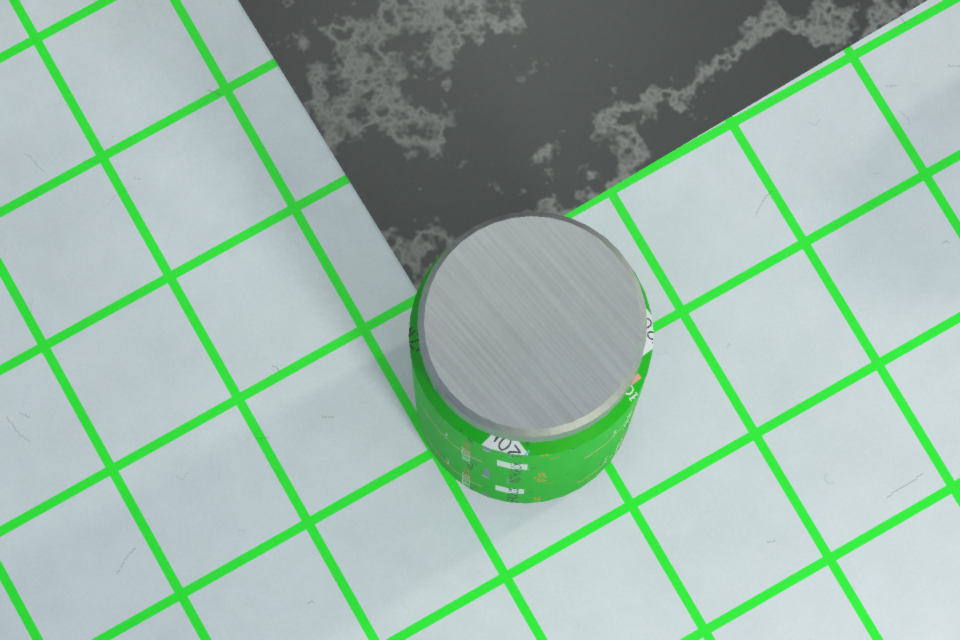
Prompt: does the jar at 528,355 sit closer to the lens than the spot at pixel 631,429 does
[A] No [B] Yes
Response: [B]

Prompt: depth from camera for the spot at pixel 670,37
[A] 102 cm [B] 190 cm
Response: [A]

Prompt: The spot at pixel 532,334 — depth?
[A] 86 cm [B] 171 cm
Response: [A]

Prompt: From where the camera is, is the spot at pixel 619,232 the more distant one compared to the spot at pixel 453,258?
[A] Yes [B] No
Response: [A]

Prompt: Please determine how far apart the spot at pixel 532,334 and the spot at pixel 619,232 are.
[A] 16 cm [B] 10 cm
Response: [A]

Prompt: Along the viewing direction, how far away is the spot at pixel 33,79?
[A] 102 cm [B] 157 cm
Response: [A]

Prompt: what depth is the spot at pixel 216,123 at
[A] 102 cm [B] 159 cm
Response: [A]

